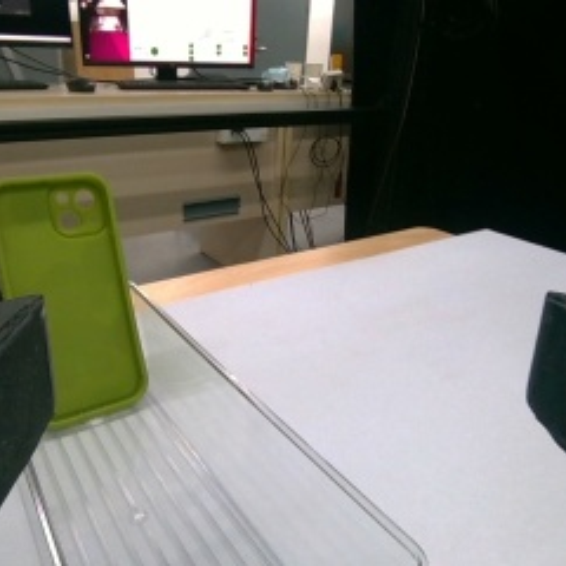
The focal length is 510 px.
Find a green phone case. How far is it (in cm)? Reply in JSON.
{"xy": [50, 213], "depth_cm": 32.4}
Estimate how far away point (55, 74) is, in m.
1.906
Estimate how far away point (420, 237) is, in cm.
75.3
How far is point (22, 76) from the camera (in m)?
1.952
